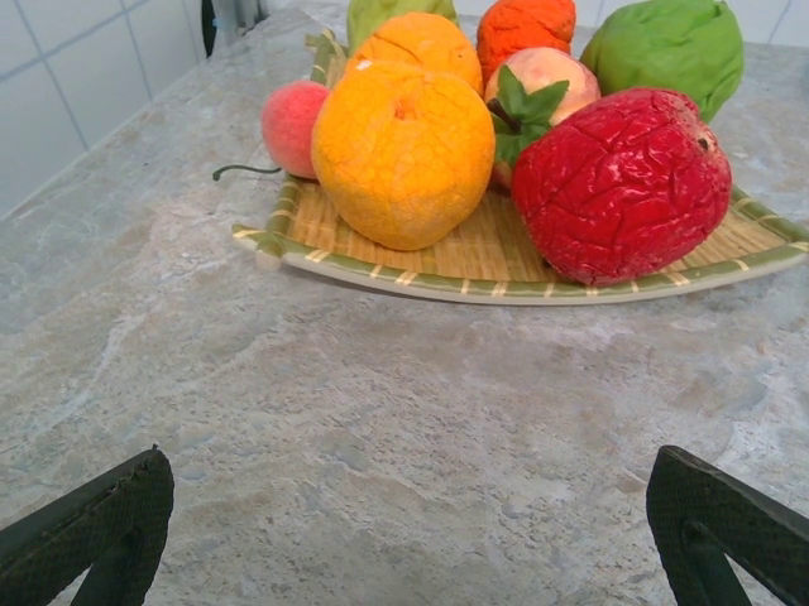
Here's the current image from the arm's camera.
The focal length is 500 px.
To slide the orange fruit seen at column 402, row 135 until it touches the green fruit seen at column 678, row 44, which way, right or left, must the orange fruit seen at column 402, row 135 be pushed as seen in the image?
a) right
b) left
a)

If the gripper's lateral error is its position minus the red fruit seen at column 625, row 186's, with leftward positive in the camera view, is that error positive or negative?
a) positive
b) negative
a)

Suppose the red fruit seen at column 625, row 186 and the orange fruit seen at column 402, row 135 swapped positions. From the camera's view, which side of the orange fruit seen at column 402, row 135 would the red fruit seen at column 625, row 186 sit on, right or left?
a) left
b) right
a)

